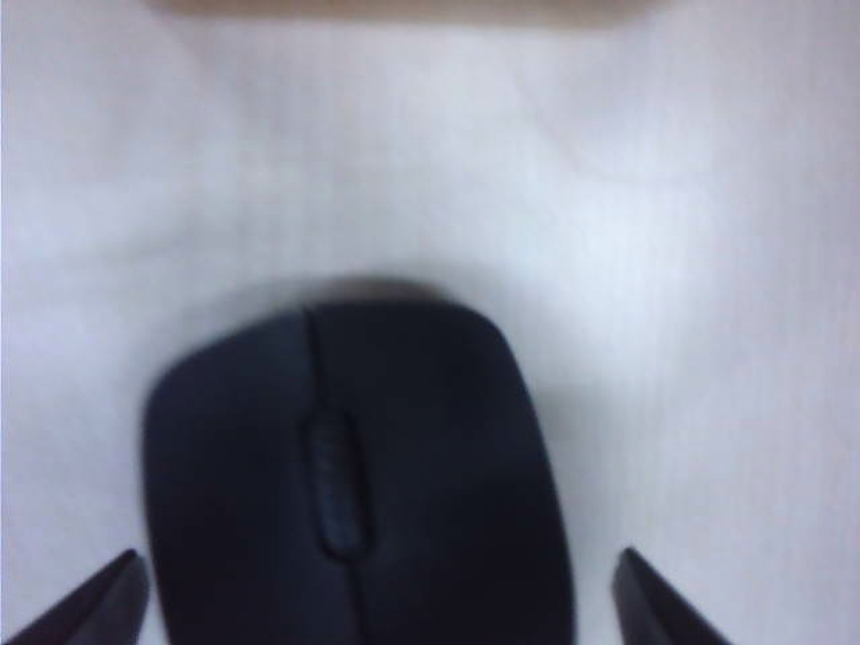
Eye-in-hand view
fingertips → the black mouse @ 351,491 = 1.8 centimeters
